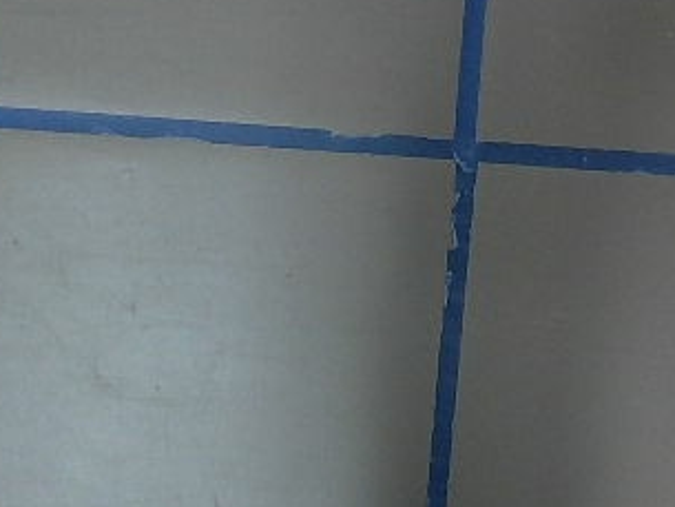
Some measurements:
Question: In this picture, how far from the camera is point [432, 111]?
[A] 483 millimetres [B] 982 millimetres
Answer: A

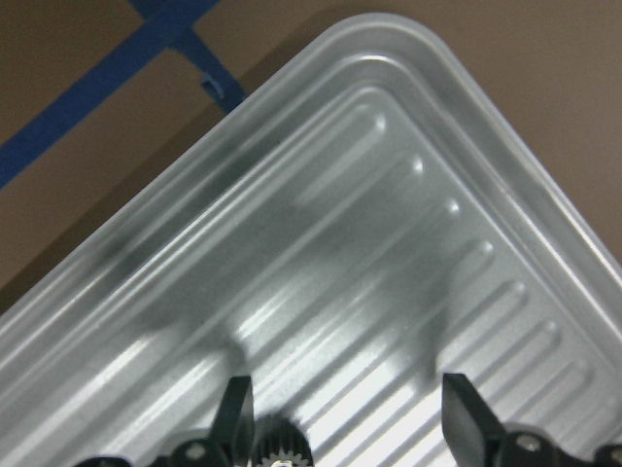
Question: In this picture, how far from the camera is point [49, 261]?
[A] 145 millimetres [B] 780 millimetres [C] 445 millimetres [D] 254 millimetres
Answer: A

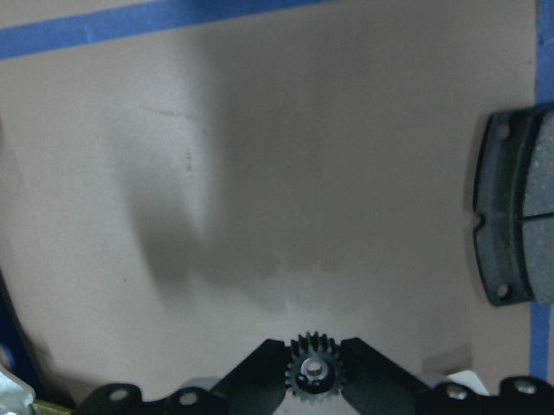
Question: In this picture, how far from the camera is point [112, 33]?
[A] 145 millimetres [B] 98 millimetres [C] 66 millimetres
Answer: A

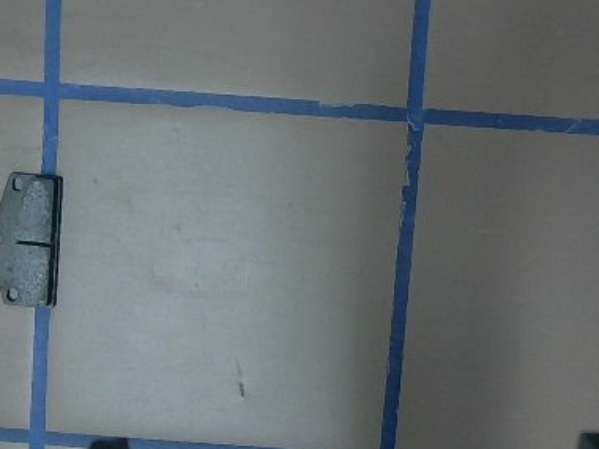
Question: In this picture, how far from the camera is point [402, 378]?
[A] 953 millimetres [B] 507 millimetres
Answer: B

